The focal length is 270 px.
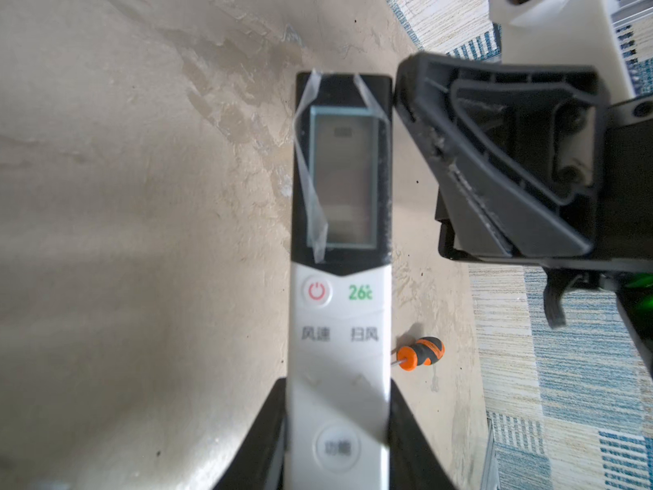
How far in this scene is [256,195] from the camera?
0.474 ft

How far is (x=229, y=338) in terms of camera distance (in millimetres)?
126

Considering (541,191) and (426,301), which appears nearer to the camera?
(541,191)

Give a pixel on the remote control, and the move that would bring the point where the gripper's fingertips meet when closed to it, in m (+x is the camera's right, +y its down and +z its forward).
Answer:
(340, 317), offset (0.002, -0.031, -0.025)

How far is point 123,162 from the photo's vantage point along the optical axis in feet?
0.326

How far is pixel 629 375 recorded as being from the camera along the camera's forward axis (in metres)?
0.487

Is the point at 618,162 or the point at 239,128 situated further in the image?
the point at 239,128

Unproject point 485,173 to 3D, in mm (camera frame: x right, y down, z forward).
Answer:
(50, -21, 84)

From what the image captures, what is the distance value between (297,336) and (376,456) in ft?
0.115

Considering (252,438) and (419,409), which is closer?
(252,438)

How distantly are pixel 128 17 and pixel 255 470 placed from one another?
5.80 inches

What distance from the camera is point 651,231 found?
0.264 feet

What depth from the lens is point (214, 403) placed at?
118 mm

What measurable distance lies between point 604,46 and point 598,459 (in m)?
0.745

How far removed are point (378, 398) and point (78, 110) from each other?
0.124 m

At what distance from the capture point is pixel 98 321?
9.1 centimetres

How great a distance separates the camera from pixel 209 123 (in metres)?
0.127

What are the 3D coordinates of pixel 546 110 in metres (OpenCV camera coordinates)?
(0.082, -0.047, 0.098)
